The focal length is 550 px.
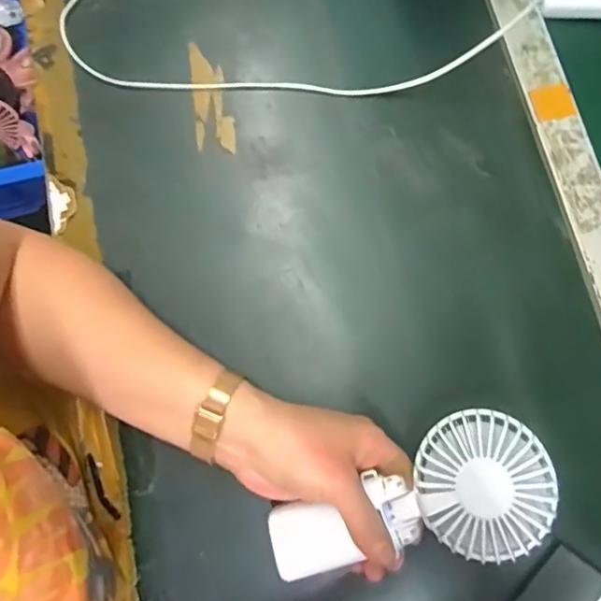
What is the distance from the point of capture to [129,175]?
448mm

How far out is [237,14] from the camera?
0.457 meters

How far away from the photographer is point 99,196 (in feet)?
1.469

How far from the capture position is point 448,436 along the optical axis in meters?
0.365

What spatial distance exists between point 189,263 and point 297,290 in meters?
0.088

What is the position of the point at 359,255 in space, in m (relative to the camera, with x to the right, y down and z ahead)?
(0.047, -0.036, 0.426)

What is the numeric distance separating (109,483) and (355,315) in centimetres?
21.3

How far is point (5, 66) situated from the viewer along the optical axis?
80.4 centimetres

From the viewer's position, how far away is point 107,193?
0.447 metres

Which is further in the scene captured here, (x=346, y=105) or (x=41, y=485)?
(x=346, y=105)

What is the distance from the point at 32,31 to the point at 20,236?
214 millimetres

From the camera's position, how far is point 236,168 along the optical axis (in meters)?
0.444

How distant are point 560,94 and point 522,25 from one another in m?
0.072

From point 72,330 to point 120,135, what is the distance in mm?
176

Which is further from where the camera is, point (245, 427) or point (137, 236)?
point (137, 236)

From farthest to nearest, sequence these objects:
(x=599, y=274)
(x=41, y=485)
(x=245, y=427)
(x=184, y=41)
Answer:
(x=184, y=41), (x=599, y=274), (x=245, y=427), (x=41, y=485)

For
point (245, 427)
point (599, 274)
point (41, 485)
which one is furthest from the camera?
point (599, 274)

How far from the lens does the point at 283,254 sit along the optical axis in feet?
1.426

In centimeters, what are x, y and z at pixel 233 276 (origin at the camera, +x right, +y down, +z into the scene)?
(-5.2, -2.1, 43.5)

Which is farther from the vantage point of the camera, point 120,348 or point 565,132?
point 565,132

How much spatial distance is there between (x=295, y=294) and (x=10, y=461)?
0.214 m

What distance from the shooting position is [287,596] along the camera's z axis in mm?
405

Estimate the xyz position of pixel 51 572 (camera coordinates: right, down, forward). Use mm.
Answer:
(-115, 125, 284)
